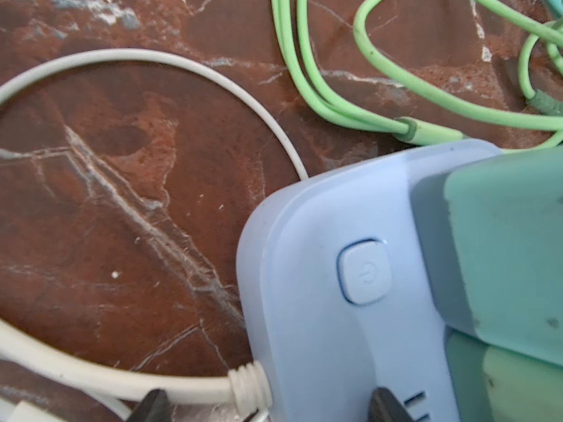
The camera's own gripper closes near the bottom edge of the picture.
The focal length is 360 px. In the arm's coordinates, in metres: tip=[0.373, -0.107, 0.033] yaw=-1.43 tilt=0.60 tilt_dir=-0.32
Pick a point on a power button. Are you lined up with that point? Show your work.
Power button: at (365, 270)
Spot straight below the gripper: (266, 413)
Gap right in the image ≈ 0.024 m
Gap up in the image ≈ 0.034 m
Image right, in the arm's axes = (cos(yaw), sin(yaw)) = (cos(-1.43), sin(-1.43)) = (0.140, -0.990)
Image up, in the arm's axes = (-sin(yaw), cos(yaw)) = (0.990, 0.140)
Move = gap right * image right + gap up * image up = 0.024 * (0.140, -0.990) + 0.034 * (0.990, 0.140) = (0.037, -0.019) m
Target = tip + move = (0.373, -0.107) + (0.037, -0.019) = (0.410, -0.126) m
Length of the move = sqrt(0.037^2 + (-0.019)^2) = 0.042 m
Lined up (within 0.02 m)? 0.042 >= 0.02, so no
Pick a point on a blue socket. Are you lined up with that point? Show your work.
Blue socket: at (305, 331)
Spot straight below the gripper: (266, 413)
Gap right in the image ≈ 0.008 m
Gap up in the image ≈ 0.021 m
Image right, in the arm's axes = (cos(yaw), sin(yaw)) = (cos(-1.43), sin(-1.43)) = (0.140, -0.990)
Image up, in the arm's axes = (-sin(yaw), cos(yaw)) = (0.990, 0.140)
Move = gap right * image right + gap up * image up = 0.008 * (0.140, -0.990) + 0.021 * (0.990, 0.140) = (0.022, -0.005) m
Target = tip + move = (0.373, -0.107) + (0.022, -0.005) = (0.395, -0.112) m
Length of the move = sqrt(0.022^2 + (-0.005)^2) = 0.023 m
Lined up (within 0.02 m)? 0.023 >= 0.02, so no
